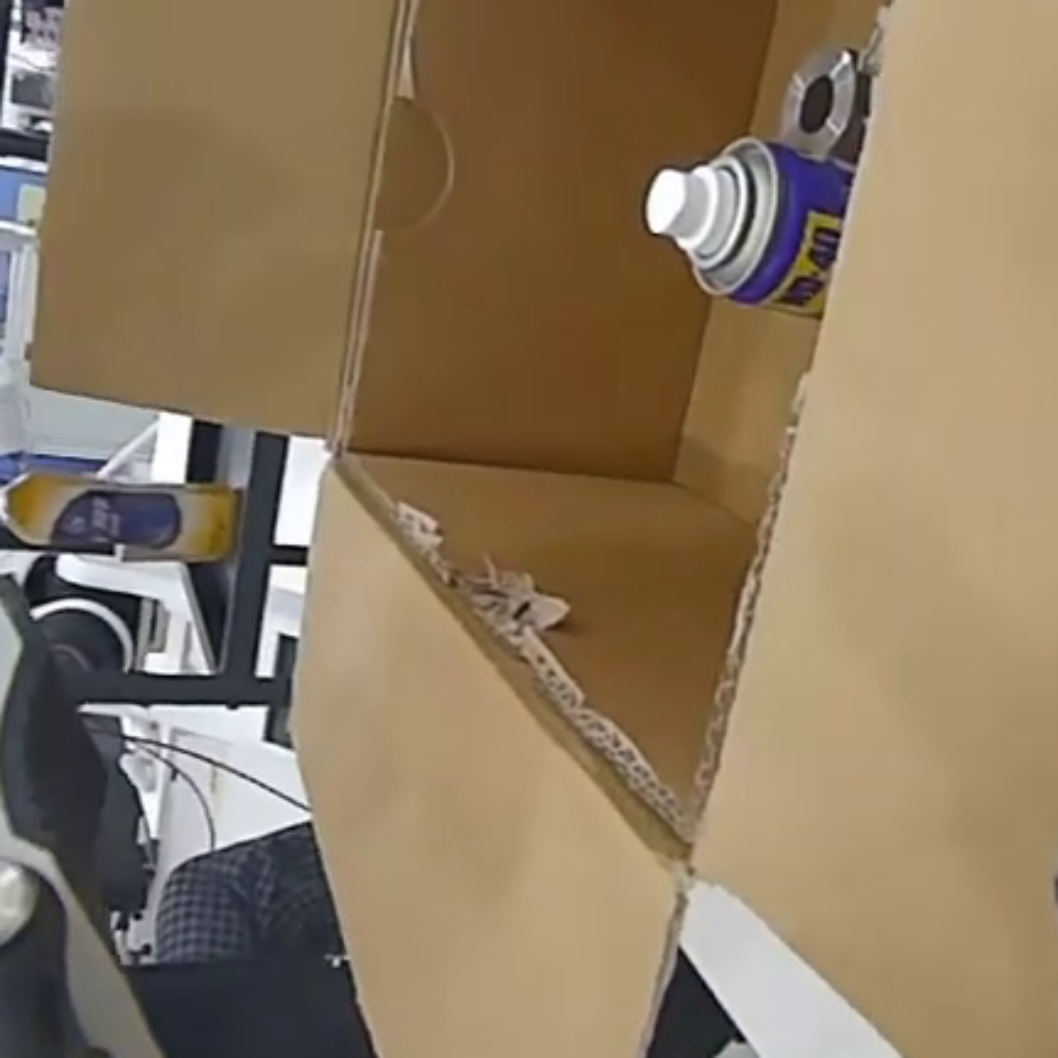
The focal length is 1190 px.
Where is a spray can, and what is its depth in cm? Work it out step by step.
Position in the image: (757, 219)
Opposite edges: (720, 295), (768, 142)
Span in pixels = sqrt((768 - 720)^2 + (295 - 142)^2) = 160 px
Real span ≈ 4.3 cm
Distance from the camera = focal length * real span / span in pixels = 1190 * 4.3 / 160 = 32.0 cm
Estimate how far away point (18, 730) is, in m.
0.09
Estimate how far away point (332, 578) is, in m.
0.43
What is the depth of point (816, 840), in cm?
18.6
